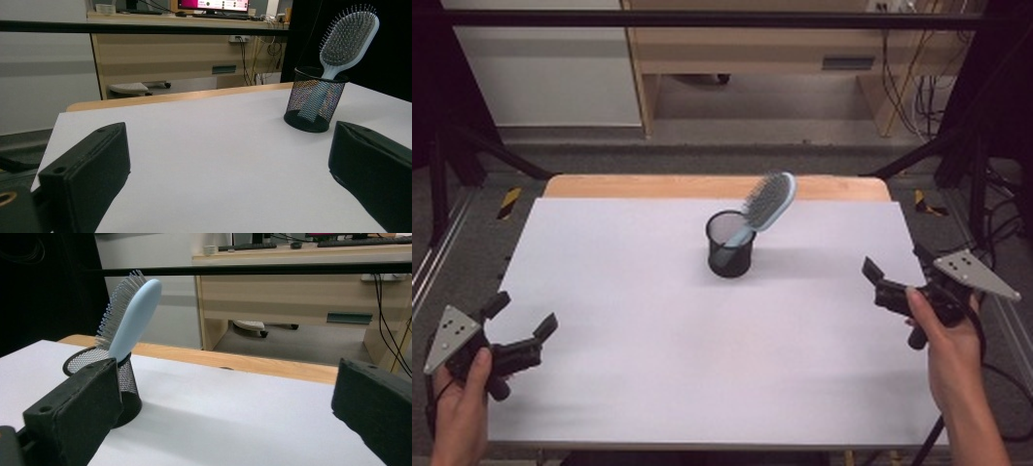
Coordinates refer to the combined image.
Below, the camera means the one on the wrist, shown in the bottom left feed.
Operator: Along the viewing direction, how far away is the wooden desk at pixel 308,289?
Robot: Its depth is about 127.1 centimeters.
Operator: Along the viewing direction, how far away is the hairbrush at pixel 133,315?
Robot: Its depth is about 24.1 centimeters.
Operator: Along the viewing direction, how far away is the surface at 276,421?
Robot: Its depth is about 31.4 centimeters.
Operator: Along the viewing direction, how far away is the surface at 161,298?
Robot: Its depth is about 161.2 centimeters.
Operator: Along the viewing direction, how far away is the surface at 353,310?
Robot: Its depth is about 122.2 centimeters.
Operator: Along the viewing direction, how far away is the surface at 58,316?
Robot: Its depth is about 143.9 centimeters.
